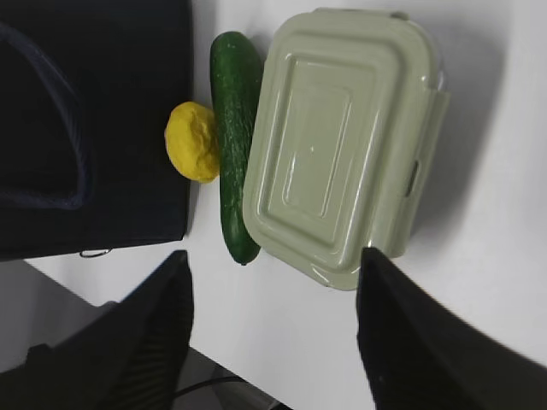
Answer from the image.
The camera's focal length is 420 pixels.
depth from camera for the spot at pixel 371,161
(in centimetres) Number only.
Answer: 20.0
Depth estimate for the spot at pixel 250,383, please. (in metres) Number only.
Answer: 0.362
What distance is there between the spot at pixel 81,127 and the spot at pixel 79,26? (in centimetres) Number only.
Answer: 8.7
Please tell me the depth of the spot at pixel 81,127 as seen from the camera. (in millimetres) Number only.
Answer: 257
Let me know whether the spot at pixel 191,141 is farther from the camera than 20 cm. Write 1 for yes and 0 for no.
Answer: 1
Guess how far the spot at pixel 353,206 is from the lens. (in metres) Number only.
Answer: 0.208
